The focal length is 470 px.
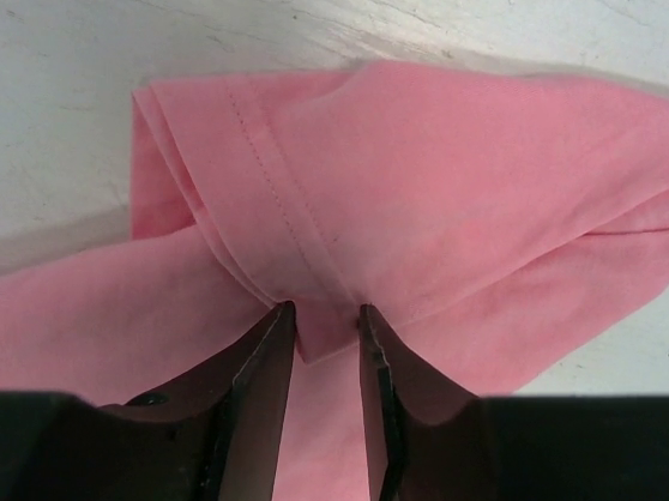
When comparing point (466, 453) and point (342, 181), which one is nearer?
point (466, 453)

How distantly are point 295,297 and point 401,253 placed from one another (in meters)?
0.036

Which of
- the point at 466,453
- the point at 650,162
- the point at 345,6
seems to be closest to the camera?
the point at 466,453

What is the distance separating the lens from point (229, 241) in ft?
0.431

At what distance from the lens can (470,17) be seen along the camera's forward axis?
5.19 inches

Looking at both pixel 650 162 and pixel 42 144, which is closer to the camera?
pixel 42 144

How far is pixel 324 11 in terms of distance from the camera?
0.126m

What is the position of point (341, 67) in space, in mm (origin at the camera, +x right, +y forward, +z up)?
(2, 132, 51)

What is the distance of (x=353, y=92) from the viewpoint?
132 mm

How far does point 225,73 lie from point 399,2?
5.1 cm

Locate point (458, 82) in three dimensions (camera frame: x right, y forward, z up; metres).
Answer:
(0.036, 0.136, 0.049)

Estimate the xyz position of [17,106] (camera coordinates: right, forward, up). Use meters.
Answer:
(-0.081, 0.122, 0.037)

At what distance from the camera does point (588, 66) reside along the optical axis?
0.143 meters

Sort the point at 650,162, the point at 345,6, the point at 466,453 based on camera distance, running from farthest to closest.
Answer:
the point at 650,162, the point at 345,6, the point at 466,453

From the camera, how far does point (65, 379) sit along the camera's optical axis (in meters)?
0.138

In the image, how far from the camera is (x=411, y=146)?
138 millimetres

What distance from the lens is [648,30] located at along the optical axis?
14.1 centimetres

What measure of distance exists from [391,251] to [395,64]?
0.054 m

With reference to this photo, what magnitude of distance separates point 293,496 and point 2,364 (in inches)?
4.39

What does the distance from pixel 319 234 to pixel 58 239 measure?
76 millimetres

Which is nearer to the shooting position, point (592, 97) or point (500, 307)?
point (592, 97)

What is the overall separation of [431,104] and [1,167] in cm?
11.9

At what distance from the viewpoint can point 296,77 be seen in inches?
5.08
